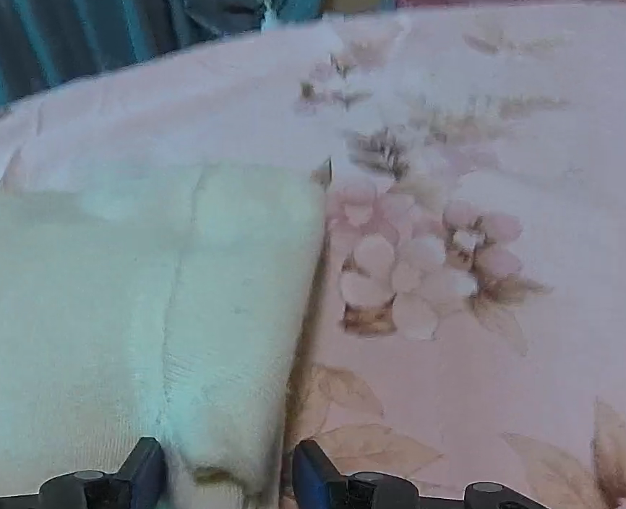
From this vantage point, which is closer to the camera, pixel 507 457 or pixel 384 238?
pixel 507 457

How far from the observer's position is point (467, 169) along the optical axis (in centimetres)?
28.3

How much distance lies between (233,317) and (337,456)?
6.2 centimetres

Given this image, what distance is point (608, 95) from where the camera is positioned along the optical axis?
331 millimetres

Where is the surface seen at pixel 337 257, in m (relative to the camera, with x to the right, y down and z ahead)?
(0.012, 0.001, 0.249)

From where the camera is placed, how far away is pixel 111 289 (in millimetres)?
174

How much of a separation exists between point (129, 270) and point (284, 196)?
0.066 meters

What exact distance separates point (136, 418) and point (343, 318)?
0.105 meters

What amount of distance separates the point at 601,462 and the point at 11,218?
25.2 centimetres

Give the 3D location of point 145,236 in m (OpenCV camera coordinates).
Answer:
(-0.062, -0.008, 0.195)

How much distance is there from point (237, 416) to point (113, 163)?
24.9 cm

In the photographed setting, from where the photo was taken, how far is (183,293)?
168 millimetres

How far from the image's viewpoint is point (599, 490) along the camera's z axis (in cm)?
14.9

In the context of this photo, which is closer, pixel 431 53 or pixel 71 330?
pixel 71 330

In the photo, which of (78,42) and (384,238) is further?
(78,42)

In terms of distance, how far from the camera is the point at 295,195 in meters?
0.211

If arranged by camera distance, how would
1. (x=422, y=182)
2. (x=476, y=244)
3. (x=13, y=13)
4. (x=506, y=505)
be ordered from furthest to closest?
(x=13, y=13) → (x=422, y=182) → (x=476, y=244) → (x=506, y=505)

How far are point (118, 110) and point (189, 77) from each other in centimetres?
6.2

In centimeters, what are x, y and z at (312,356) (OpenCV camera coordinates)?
(0.0, 4.0, 21.0)

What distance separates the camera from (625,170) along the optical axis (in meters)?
0.269

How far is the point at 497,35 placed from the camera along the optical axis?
16.37 inches

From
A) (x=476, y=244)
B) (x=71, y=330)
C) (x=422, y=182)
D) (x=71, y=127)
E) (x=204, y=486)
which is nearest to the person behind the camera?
(x=204, y=486)

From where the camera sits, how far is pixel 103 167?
12.97 inches
